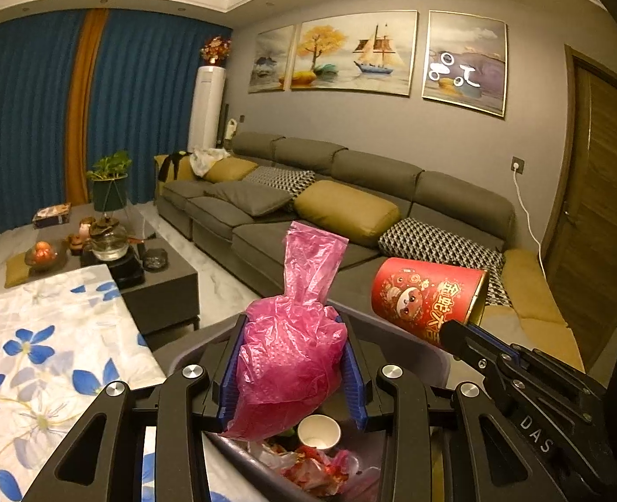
Would you say the crumpled pink plastic bag at pixel (x=298, y=350) lies more than 0.15 metres from where the camera is? True or false?
=> false
Would you say the spot at pixel (x=401, y=186) lies more than 2.9 metres from where the camera is? True or false?
=> false
Would you say the dark coffee table at pixel (x=158, y=284) lies more than 0.38 metres from where the camera is? True or false?
=> true
Would you say the grey sofa at pixel (x=376, y=173) lies more than 1 metre from where the camera is? True or false?
=> true
Would you say the spot at pixel (x=278, y=106) lies more than 5 metres from where the camera is? True or false?
=> false
Would you say the spot at pixel (x=159, y=364) lies more than 0.6 metres from where the camera is? True or false?
=> false
Using depth, how far is the grey trash bin at pixel (x=420, y=354) from the crumpled pink plastic bag at pixel (x=298, y=350) in m? Leave out the unit.
=> 0.26
